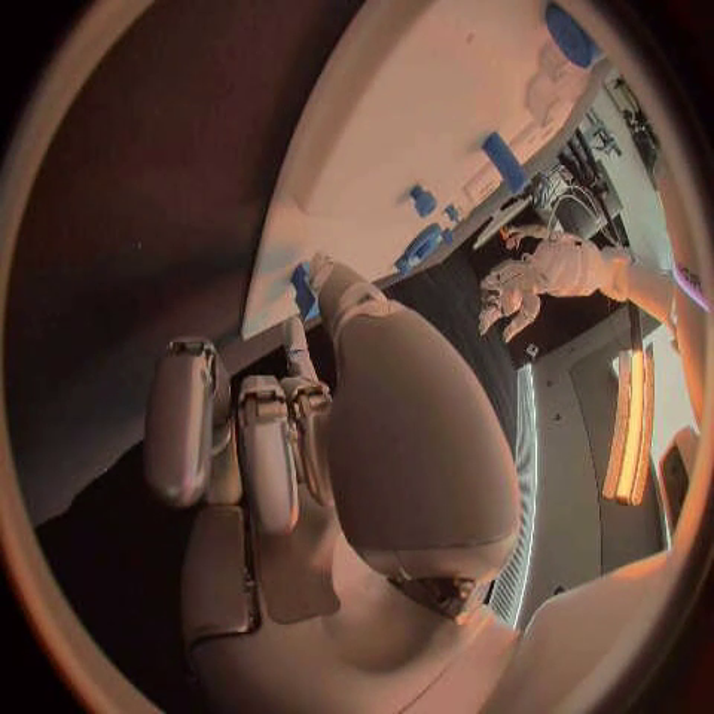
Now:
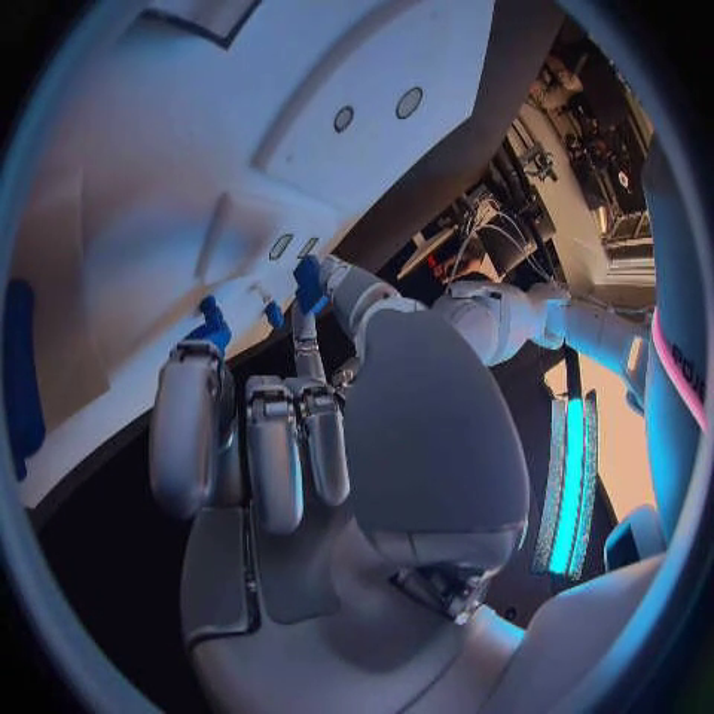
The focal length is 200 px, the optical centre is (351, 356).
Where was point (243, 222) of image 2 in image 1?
[492, 169]
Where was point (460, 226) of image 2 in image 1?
[534, 198]
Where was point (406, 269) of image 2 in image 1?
[481, 241]
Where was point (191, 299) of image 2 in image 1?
[451, 199]
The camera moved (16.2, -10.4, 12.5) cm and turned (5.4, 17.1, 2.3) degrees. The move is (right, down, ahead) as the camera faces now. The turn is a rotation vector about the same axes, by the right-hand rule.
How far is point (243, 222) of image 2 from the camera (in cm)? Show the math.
Match in image 1: (492, 169)
Lens distortion: too large to triangulate
Estimated depth ~ 9.1 cm
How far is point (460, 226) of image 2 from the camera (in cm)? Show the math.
Match in image 1: (534, 198)
Lens distortion: too large to triangulate
Estimated depth ~ 117.6 cm
